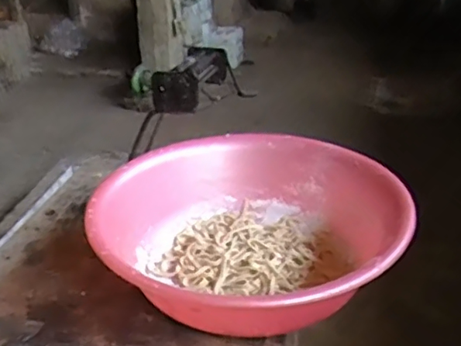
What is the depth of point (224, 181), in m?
0.717
